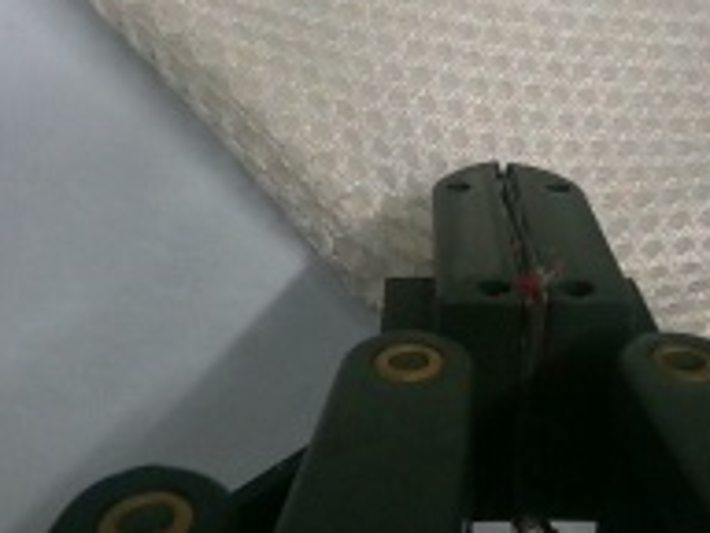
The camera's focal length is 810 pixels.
Input: Compute the depth of the spot at pixel (24, 253) in camera coordinates.
Output: 10.6 centimetres.
Input: Let me know the depth of the spot at pixel (20, 68).
Output: 11.2 centimetres.
Input: Work out how far the spot at pixel (697, 168) is from the camera's viewpoint.
Output: 11.9 centimetres.
Input: Guess how far the spot at pixel (223, 249) is from the lens.
Output: 11.0 centimetres.
Input: What's the distance from my viewpoint to the spot at pixel (589, 79)?
Output: 12.0 centimetres.
Input: Depth-wise, which is further back, the spot at pixel (538, 272) or the spot at pixel (704, 227)?
Output: The spot at pixel (704, 227).
Input: How far is the spot at pixel (704, 227) from the spot at pixel (538, 272)?
Output: 4.1 centimetres.
